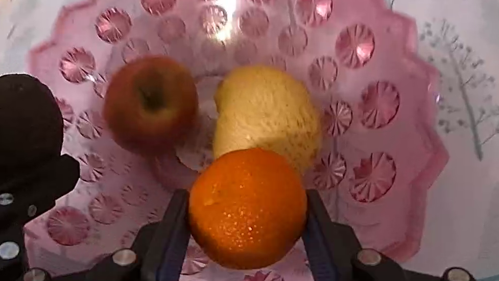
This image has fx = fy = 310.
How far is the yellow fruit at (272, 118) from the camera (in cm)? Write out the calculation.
True size ~ 5.7 cm
Edges: (216, 107), (322, 128)
Size in the image = sqrt((322 - 216)**2 + (128 - 107)**2) = 108 px
Distance = focal length * true size / size in the image = 310 * 5.7 / 108 = 16.4 cm
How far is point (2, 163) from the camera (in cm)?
9.6
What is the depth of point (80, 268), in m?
0.144
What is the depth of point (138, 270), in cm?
7.2
